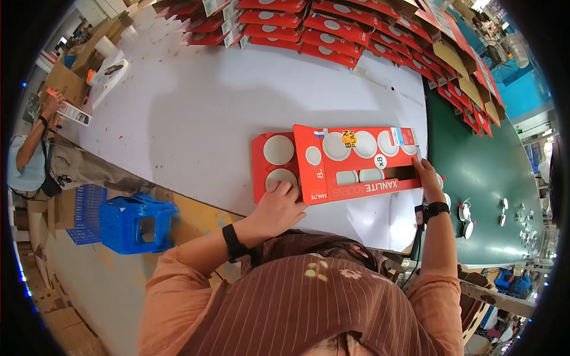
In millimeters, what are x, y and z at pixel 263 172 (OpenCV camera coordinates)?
(-54, -27, 431)

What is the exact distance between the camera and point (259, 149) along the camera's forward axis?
1.447ft

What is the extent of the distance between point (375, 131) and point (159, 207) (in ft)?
4.076

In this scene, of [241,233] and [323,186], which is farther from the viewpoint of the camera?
[323,186]

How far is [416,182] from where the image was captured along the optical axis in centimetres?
42.4

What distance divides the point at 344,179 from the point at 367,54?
0.559 metres

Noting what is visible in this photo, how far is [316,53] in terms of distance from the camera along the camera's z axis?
47.4 cm

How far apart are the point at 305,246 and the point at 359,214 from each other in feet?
0.627

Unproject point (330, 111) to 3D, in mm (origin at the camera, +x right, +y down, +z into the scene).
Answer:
(133, -214, 504)

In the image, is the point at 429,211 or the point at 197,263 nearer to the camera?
the point at 197,263

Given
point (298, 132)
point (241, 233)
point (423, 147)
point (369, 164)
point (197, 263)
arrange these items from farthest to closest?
point (423, 147), point (369, 164), point (298, 132), point (241, 233), point (197, 263)

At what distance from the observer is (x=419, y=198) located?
484 mm

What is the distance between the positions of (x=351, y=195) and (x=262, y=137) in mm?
256

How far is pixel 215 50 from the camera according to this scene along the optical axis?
0.527 meters

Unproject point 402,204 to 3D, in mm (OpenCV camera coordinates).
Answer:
(363, 67, 483)

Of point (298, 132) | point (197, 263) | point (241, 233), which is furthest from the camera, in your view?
point (298, 132)

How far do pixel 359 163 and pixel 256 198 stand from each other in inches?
10.70

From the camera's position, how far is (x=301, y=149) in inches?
15.20

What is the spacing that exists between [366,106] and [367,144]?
0.177m

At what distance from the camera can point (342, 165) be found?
1.399 ft

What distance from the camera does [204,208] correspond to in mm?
1196

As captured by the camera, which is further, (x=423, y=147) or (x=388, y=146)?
(x=423, y=147)

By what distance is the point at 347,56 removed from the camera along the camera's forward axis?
0.468 metres
